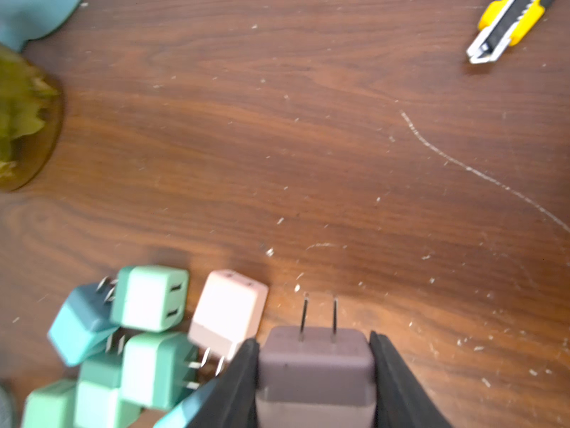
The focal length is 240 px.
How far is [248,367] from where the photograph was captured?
0.259 ft

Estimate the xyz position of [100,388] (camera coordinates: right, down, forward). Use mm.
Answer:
(-137, 122, 192)

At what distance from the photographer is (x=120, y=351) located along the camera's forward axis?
8.36 inches

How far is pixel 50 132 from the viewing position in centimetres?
30.3

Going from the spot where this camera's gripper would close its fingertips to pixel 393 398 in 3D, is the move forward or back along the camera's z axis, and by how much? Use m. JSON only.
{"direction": "back", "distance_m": 0.032}

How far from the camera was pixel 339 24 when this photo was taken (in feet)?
0.705

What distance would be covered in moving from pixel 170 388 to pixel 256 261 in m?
0.101

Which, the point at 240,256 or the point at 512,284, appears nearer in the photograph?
the point at 512,284

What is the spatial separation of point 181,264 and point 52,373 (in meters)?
0.162

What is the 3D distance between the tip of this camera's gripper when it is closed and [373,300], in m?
0.087

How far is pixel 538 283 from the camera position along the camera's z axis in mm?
133

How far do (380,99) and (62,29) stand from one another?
0.424 m

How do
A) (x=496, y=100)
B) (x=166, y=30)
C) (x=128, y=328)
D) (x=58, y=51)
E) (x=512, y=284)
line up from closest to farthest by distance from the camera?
(x=512, y=284) → (x=496, y=100) → (x=128, y=328) → (x=166, y=30) → (x=58, y=51)

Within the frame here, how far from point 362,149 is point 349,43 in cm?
9.6

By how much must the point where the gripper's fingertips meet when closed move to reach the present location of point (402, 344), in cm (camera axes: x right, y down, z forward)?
(6.9, 3.0, 5.8)

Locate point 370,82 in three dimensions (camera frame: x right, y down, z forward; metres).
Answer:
(0.072, -0.102, 0.194)

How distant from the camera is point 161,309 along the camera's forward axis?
191mm

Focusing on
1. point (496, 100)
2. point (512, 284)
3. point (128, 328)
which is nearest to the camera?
point (512, 284)

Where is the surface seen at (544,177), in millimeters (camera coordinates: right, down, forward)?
(171, -22, 142)

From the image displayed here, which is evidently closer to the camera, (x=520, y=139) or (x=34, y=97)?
(x=520, y=139)

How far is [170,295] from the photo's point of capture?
19.7cm

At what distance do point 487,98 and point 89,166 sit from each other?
382 mm

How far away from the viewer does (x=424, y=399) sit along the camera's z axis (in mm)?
59

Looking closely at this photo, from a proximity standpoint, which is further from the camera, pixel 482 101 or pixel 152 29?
pixel 152 29

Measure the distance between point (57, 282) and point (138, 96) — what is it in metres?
0.198

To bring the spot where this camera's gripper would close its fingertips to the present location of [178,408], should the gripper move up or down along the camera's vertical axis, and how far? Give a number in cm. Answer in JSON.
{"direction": "down", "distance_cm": 7.1}

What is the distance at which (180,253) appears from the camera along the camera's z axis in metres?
0.224
